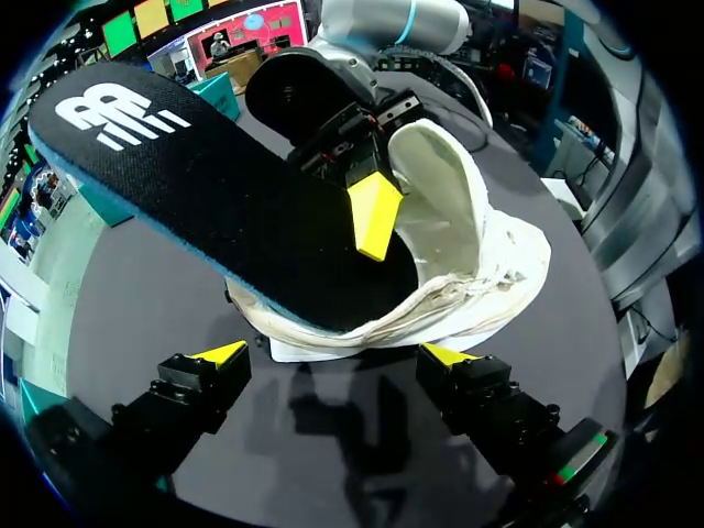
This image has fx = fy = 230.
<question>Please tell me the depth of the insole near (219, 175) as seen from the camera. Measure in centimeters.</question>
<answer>Around 6.8 centimeters</answer>
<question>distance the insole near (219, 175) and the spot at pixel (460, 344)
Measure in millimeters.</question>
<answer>Around 197 millimeters</answer>
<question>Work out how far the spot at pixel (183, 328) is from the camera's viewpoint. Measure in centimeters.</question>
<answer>Around 20.7 centimeters</answer>
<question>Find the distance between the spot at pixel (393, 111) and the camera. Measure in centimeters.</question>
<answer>Around 12.9 centimeters</answer>
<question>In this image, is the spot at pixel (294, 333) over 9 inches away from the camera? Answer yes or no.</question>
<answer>No</answer>
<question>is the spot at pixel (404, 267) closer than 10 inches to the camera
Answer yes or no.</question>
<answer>Yes</answer>
